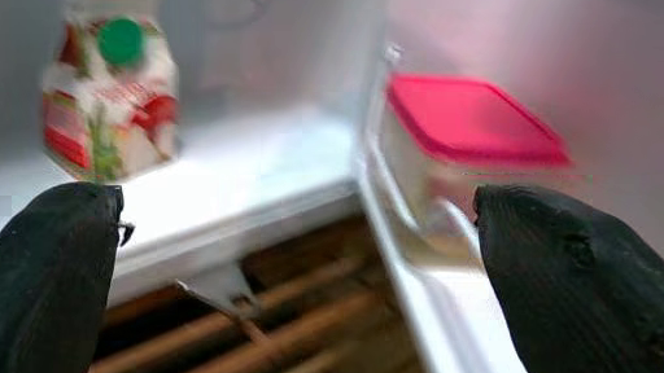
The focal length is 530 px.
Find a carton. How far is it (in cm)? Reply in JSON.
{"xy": [112, 83], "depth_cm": 31.7}
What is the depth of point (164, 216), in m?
0.316
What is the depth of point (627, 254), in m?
0.067
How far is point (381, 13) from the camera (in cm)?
39.5
